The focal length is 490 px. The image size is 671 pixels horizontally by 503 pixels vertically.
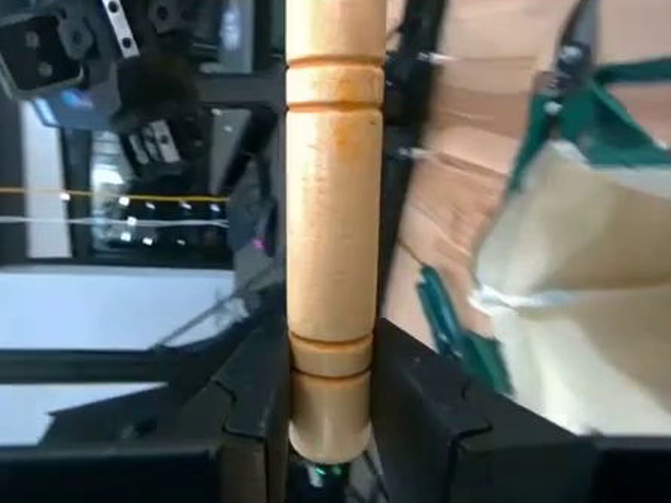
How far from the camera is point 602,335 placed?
26.5 centimetres

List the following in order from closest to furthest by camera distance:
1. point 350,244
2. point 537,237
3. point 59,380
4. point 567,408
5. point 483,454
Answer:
1. point 483,454
2. point 350,244
3. point 567,408
4. point 537,237
5. point 59,380

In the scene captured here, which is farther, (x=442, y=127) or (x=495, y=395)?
(x=442, y=127)

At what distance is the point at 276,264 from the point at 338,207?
37.37 inches

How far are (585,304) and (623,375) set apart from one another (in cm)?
3.8

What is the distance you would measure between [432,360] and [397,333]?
0.55 inches

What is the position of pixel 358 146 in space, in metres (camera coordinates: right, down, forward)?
(0.004, -0.018, 0.083)

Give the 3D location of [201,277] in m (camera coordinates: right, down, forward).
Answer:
(-0.973, 0.190, 3.463)

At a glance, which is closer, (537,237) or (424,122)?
(537,237)

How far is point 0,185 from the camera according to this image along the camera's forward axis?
2842 millimetres

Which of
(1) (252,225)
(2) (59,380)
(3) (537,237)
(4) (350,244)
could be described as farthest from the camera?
(1) (252,225)

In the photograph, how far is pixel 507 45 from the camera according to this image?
465 mm

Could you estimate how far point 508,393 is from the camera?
0.718 feet

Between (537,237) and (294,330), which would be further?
(537,237)

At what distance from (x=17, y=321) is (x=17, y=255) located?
0.43 metres

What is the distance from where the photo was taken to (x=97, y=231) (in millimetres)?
3128

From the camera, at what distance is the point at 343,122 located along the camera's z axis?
81 millimetres

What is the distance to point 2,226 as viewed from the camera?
290.3 centimetres

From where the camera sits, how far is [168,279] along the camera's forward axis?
336.6 cm

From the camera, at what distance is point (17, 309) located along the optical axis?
116.57 inches

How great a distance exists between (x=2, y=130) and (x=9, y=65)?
3.21 m

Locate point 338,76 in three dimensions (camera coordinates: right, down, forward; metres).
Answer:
(0.000, -0.028, 0.079)

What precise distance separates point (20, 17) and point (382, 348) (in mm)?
307
